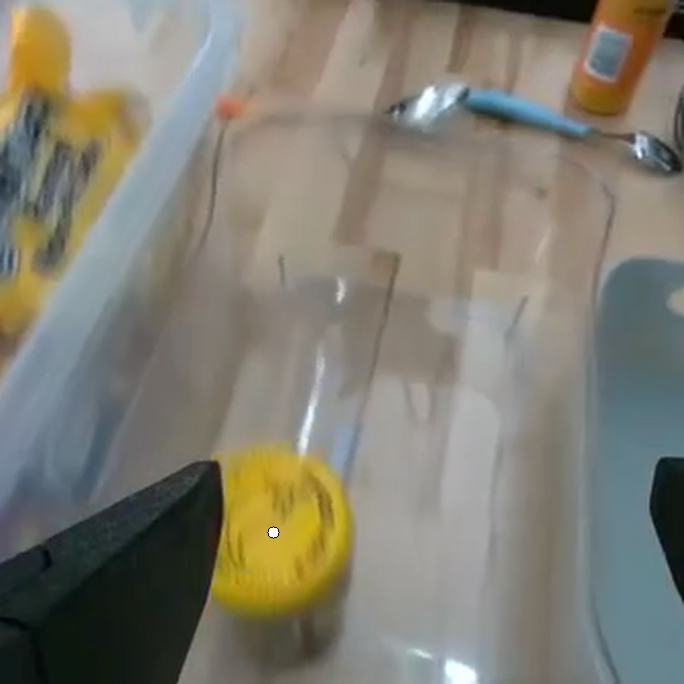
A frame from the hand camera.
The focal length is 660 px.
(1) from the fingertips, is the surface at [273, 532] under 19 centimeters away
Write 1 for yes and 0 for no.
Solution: 1
